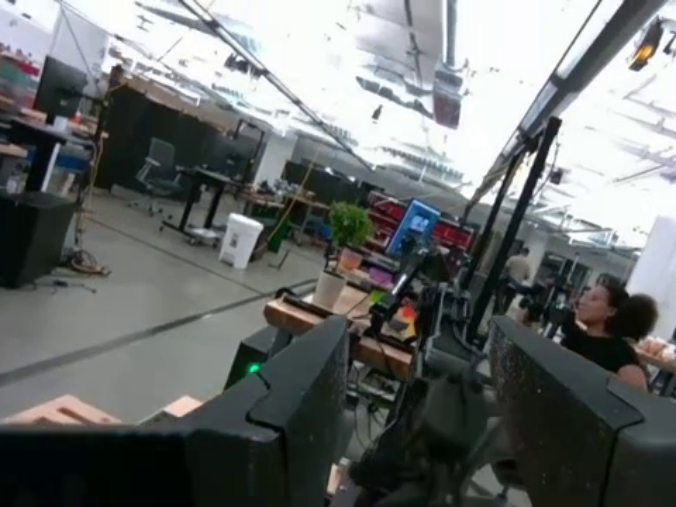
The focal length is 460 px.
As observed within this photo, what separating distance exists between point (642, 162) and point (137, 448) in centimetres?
575.5

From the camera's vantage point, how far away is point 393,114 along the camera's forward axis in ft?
18.299

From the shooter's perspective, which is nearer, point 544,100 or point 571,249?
point 544,100

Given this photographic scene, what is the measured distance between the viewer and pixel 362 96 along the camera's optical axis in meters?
5.618

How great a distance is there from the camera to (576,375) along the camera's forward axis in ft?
0.229

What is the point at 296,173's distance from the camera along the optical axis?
5.992 metres

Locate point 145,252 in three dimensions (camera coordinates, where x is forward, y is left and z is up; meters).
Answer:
(5.017, 2.013, 0.007)

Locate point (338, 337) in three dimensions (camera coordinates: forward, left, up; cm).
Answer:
(9.1, 0.0, -1.7)

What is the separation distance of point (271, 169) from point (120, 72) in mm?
2093

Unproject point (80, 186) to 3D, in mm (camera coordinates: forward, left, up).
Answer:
(4691, 2493, 653)

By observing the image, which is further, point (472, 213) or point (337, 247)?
point (472, 213)

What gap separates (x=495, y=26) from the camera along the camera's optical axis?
3509 millimetres

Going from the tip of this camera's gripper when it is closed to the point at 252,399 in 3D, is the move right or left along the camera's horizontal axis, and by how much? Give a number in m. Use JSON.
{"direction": "left", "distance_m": 0.033}

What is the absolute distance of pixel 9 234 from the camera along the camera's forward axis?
3.217 metres

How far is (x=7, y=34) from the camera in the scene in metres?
4.838

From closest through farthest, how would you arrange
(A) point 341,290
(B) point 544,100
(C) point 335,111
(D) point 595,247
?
(A) point 341,290, (B) point 544,100, (D) point 595,247, (C) point 335,111

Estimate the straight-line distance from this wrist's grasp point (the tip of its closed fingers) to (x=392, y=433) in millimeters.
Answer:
594

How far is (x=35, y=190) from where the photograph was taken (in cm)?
362.0

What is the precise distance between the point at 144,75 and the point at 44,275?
328.9 cm

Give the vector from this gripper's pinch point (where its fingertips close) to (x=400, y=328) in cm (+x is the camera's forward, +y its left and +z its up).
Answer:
(191.3, -26.2, -31.7)

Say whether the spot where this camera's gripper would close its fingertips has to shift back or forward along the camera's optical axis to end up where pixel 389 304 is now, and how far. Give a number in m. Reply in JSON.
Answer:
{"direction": "forward", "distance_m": 1.761}

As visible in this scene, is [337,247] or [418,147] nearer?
[337,247]

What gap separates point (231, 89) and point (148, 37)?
1110 millimetres

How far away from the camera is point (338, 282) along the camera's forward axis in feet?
6.813

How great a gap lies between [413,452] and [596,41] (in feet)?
7.122

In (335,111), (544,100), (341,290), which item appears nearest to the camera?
(341,290)

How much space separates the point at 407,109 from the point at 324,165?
1268mm
